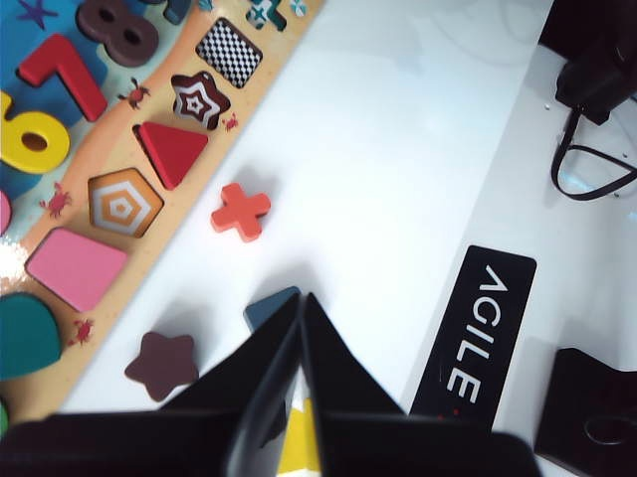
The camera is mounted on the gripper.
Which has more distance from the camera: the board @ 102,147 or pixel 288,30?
Pixel 288,30 is the more distant one.

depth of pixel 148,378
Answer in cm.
That's 23.7 centimeters.

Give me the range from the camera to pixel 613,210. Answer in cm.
Somewhere near 41.4 centimeters.

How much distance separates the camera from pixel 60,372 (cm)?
Approximately 22.6 centimeters.

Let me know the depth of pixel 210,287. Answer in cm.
The depth is 26.6 centimeters.

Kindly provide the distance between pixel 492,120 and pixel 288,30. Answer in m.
Approximately 0.184 meters.

